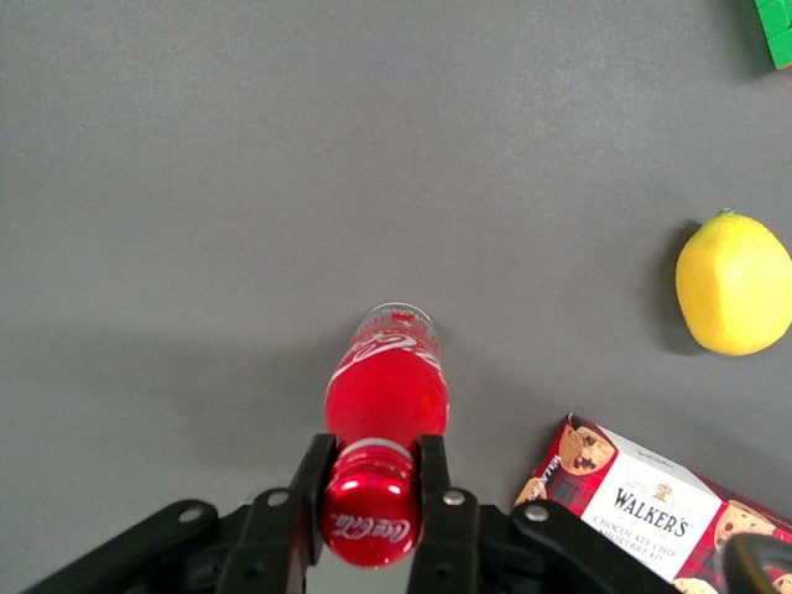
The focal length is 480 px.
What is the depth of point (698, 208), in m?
0.295
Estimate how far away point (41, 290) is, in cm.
29.2
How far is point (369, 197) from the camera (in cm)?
28.8
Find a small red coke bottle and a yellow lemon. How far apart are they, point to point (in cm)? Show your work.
Small red coke bottle: at (381, 396), depth ~ 17.3 cm
Yellow lemon: at (733, 282), depth ~ 25.6 cm
Offset across the image ~ 19.2 cm
Depth offset = 25.6 - 17.3 = 8.3 cm
Total distance = sqrt(offset across the image**2 + depth offset**2) = sqrt(19.2**2 + 8.3**2) = 20.9 cm
